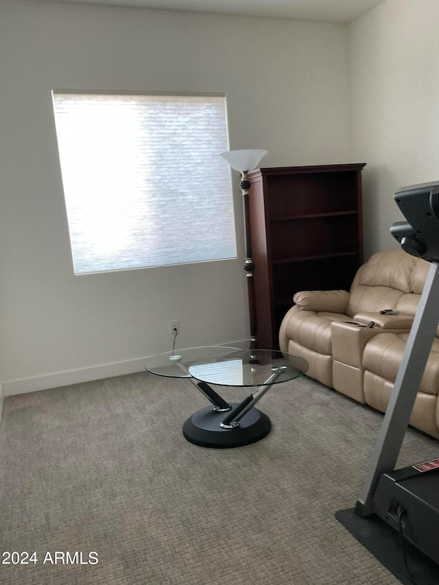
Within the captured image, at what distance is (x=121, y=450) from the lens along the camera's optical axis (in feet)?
8.46

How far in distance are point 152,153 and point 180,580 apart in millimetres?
3162

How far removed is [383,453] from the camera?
1785mm

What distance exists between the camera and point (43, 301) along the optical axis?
3.67 m

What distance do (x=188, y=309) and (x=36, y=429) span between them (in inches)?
63.9

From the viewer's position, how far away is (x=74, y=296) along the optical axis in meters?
3.75

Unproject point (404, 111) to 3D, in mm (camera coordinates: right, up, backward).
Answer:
(1501, 1470, -3809)

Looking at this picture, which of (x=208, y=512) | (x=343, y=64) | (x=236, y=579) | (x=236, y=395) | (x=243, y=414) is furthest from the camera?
(x=343, y=64)

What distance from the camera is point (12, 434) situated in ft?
9.48

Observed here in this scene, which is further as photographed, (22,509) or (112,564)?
(22,509)

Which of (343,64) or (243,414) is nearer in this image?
(243,414)

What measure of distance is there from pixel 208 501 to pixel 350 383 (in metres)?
1.30

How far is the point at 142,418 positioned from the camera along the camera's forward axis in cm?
299

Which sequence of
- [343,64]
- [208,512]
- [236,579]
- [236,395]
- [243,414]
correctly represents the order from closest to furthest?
[236,579]
[208,512]
[243,414]
[236,395]
[343,64]

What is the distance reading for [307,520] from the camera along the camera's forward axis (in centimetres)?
187

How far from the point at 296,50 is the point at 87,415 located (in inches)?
139

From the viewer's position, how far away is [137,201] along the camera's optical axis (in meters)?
3.90

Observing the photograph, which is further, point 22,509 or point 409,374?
point 22,509

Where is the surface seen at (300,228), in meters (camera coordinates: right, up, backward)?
(0.74, 0.59, -4.27)

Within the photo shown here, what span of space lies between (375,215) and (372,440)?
7.95 ft

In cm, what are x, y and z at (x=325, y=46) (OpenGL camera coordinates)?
(96, 224, -427)

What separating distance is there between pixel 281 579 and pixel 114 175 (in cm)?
312

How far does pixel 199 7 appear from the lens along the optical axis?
3.72 metres
